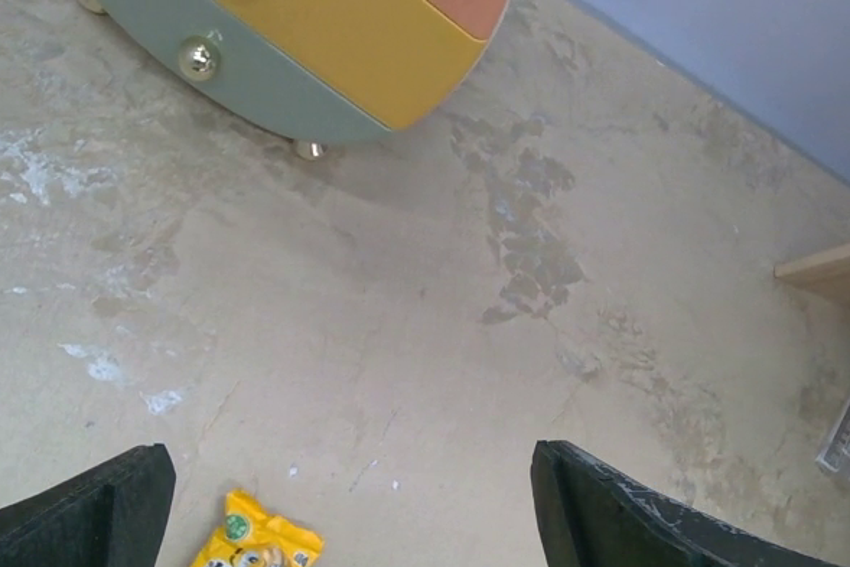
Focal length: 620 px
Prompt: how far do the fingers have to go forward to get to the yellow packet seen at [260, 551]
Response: 6.7 centimeters.

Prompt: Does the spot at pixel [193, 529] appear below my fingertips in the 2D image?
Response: Yes.

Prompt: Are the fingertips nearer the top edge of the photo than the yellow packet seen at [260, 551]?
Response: Yes.

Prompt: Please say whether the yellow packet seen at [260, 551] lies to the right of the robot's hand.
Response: No.

